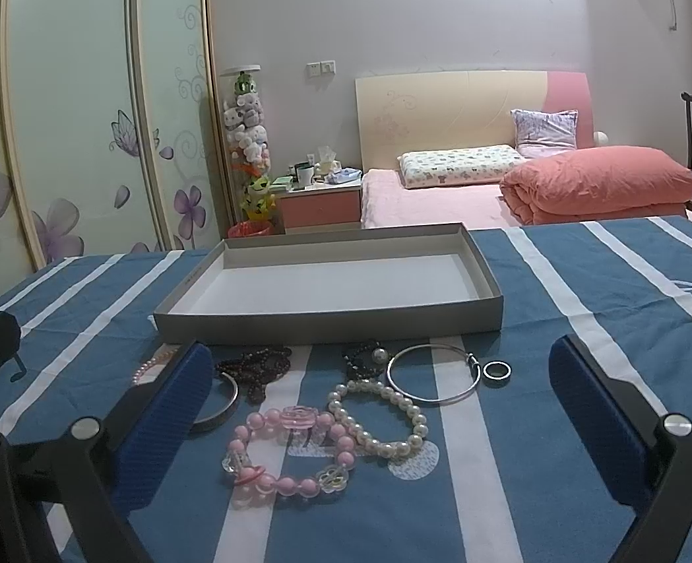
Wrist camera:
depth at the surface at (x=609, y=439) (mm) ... 71
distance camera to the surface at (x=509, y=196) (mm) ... 1581
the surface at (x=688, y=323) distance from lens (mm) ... 279
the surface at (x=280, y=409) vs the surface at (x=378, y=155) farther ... surface at (x=378, y=155)
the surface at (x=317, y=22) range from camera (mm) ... 2031
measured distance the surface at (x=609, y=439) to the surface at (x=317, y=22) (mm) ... 2508
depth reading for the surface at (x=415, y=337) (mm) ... 347
